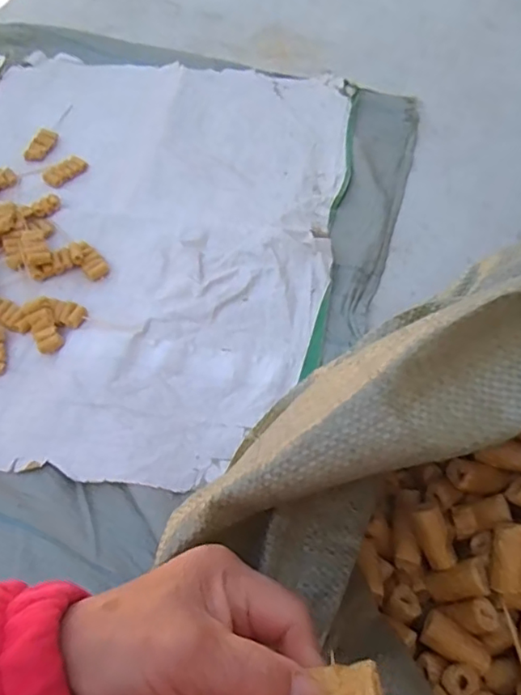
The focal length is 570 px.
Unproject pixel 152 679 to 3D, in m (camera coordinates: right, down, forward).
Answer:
(-0.040, 0.124, 0.217)

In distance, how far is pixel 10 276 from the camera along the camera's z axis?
41.78 inches

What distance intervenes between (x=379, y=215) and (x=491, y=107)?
1.768 ft

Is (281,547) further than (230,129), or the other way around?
(230,129)

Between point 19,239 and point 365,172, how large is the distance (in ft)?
2.384

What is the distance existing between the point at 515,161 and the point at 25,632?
1370 mm

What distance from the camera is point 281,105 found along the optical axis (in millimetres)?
1402

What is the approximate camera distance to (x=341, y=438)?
0.274 meters

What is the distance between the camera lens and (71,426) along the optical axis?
862 millimetres

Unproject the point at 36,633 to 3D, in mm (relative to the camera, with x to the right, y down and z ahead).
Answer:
(-89, 113, 229)

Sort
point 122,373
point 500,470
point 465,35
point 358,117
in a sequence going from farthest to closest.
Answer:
point 465,35
point 358,117
point 122,373
point 500,470

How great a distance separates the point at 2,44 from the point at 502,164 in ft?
4.357

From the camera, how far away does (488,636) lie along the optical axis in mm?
365

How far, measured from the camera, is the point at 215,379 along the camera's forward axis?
942 millimetres

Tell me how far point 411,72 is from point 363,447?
1.506 meters

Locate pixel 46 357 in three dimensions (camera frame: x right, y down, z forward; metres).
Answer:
(-0.356, 0.016, 0.950)

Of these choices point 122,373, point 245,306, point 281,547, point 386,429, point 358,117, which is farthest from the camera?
point 358,117

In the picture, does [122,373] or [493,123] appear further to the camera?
[493,123]

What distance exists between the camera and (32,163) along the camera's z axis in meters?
1.276

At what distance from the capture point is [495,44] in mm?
1660

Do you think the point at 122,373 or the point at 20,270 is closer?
the point at 122,373

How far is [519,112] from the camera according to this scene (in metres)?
1.412

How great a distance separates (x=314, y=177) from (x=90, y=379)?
2.165 feet
